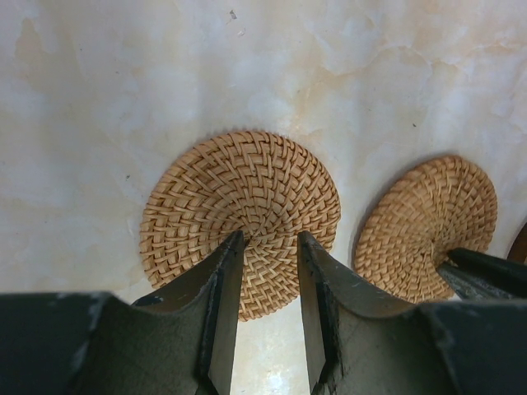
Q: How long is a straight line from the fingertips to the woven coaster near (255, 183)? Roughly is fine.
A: 3 cm.
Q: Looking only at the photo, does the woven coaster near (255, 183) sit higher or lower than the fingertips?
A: Higher.
